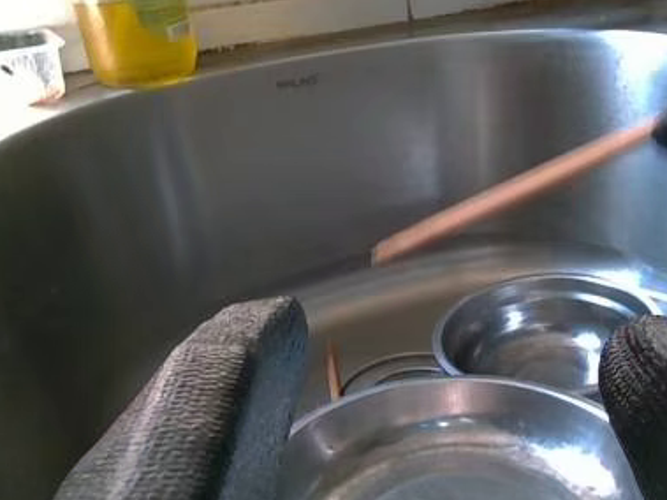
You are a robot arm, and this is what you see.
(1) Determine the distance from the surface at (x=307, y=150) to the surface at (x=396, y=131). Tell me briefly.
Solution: Taking depth into account, the surface at (x=307, y=150) and the surface at (x=396, y=131) are 7.2 centimeters apart.
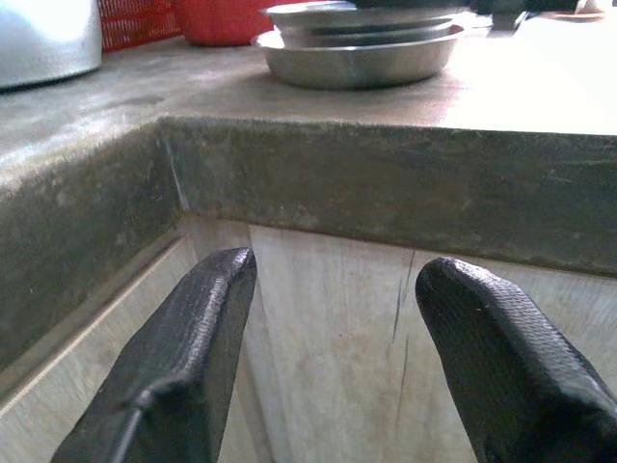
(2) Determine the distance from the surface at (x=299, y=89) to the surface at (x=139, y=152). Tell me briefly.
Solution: Taking depth into account, the surface at (x=299, y=89) and the surface at (x=139, y=152) are 12.5 centimeters apart.
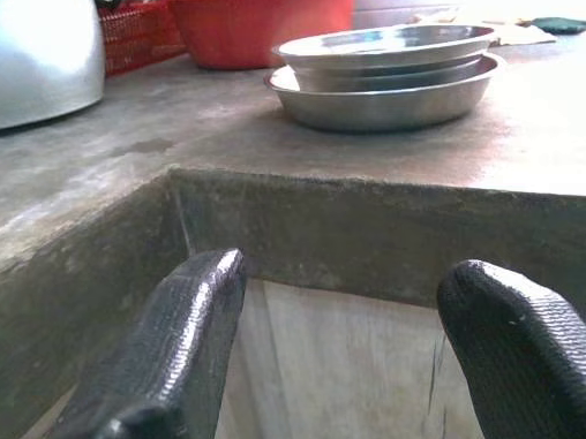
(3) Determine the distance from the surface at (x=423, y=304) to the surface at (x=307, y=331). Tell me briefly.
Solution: Taking depth into account, the surface at (x=423, y=304) and the surface at (x=307, y=331) are 10.8 centimeters apart.
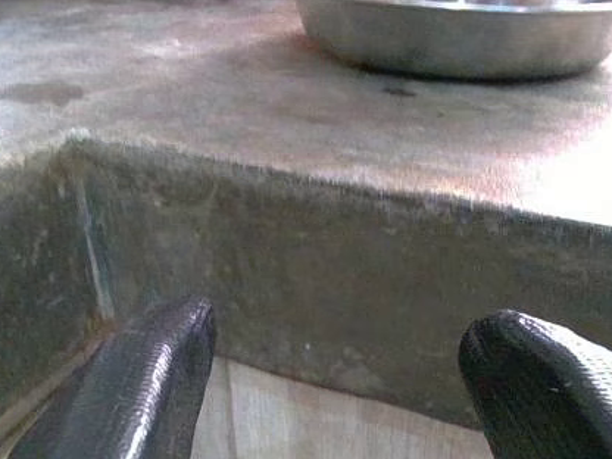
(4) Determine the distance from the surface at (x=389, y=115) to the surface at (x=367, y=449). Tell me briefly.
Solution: Taking depth into account, the surface at (x=389, y=115) and the surface at (x=367, y=449) are 12.9 centimeters apart.
